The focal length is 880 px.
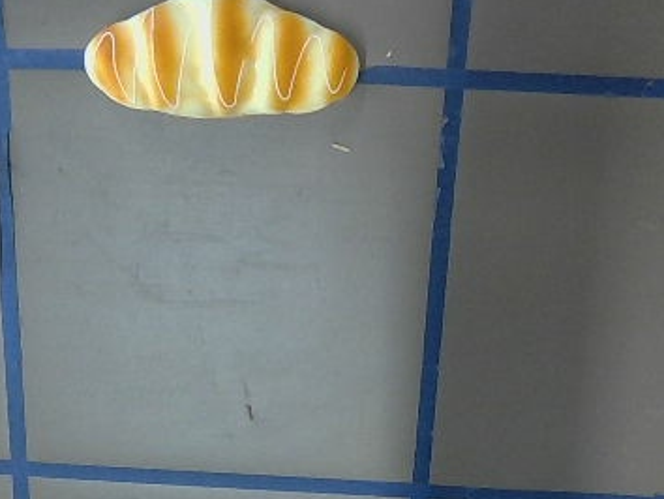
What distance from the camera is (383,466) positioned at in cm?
51.6

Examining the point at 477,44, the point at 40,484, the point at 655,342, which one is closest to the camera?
the point at 477,44

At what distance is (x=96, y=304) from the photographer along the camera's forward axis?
0.501 metres

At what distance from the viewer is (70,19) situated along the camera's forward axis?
466mm

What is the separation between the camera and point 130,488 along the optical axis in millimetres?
526

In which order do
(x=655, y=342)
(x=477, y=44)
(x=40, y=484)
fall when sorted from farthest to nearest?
(x=40, y=484), (x=655, y=342), (x=477, y=44)

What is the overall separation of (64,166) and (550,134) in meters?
0.262

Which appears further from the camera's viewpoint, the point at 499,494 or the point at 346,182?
the point at 499,494

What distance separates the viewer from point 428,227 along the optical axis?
18.99 inches

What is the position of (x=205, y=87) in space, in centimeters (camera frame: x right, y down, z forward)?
(-6.2, -8.0, 43.9)

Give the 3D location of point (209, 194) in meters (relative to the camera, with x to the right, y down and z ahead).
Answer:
(-0.067, -0.030, 0.483)

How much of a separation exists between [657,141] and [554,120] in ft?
0.183

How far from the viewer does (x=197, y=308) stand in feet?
1.636

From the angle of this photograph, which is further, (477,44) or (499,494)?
(499,494)

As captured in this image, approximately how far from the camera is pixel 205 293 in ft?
1.628

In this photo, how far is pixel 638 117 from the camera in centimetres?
46.3

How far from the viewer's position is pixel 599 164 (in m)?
0.470

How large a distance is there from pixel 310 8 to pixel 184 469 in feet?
0.902

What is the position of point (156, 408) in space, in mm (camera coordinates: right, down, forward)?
(-103, 94, 514)

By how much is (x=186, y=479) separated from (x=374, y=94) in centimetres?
25.3

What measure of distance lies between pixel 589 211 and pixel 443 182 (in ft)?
0.265

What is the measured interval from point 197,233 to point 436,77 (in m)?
0.154
